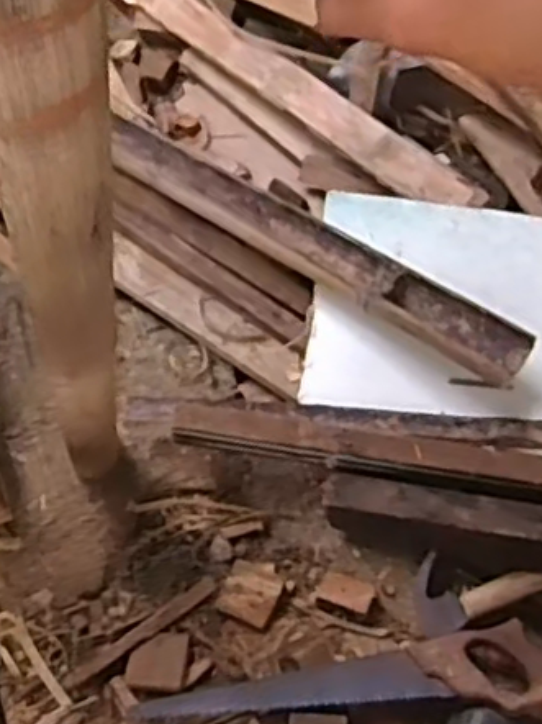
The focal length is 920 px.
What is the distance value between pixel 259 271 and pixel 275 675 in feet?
1.571

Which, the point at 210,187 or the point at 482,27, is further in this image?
the point at 210,187

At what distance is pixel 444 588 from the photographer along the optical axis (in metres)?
1.022

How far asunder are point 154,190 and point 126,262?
3.95 inches

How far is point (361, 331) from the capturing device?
106.5 centimetres

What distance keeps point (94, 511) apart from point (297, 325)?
327 millimetres

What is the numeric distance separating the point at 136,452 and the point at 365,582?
1.004 ft

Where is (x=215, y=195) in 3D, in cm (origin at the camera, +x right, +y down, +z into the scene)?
(-7.1, -20.6, 116.1)

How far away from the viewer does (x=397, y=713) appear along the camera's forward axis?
37.48 inches

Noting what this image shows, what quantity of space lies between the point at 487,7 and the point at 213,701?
843mm

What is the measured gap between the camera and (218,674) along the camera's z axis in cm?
97.3

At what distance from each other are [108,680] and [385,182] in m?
0.680

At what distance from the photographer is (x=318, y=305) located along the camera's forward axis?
1.092 meters

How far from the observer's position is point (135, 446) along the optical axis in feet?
3.557

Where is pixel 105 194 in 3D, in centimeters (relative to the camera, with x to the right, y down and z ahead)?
(-8.0, -8.1, 44.5)

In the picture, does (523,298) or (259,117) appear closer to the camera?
(523,298)

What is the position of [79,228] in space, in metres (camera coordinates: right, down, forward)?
(-0.093, -0.064, 0.443)

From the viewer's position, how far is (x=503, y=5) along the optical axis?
26.9 cm

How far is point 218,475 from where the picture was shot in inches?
42.94

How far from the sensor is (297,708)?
94.2 centimetres

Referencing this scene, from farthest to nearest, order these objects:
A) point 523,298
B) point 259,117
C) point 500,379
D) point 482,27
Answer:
point 259,117
point 523,298
point 500,379
point 482,27

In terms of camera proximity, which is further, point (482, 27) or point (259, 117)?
point (259, 117)

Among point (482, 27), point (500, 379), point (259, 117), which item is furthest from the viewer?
point (259, 117)
